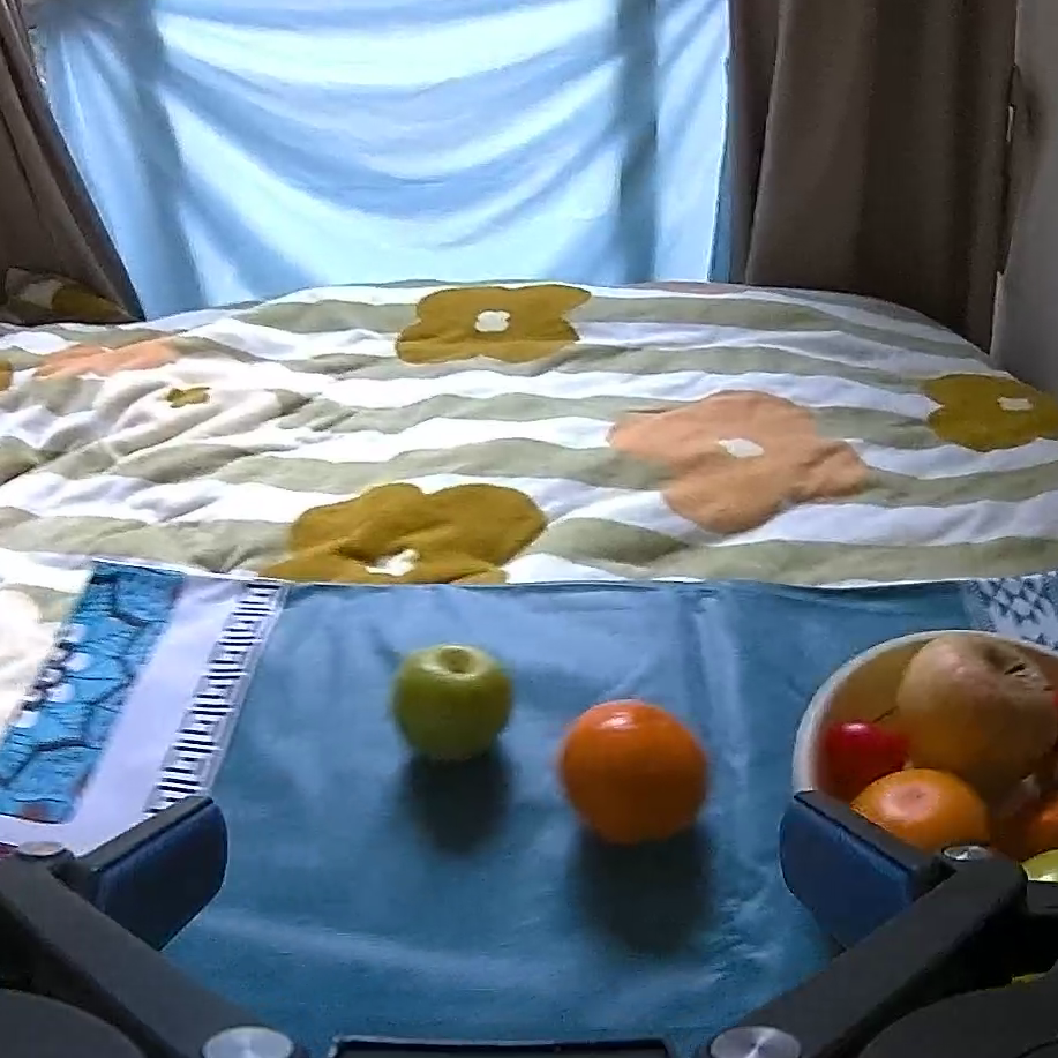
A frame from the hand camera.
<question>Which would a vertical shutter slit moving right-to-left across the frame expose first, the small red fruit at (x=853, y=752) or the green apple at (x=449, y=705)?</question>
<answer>the small red fruit</answer>
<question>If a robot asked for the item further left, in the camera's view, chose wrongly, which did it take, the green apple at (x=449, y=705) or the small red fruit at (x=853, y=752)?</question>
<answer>the small red fruit</answer>
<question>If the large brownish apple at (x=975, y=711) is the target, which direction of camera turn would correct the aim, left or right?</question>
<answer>right</answer>
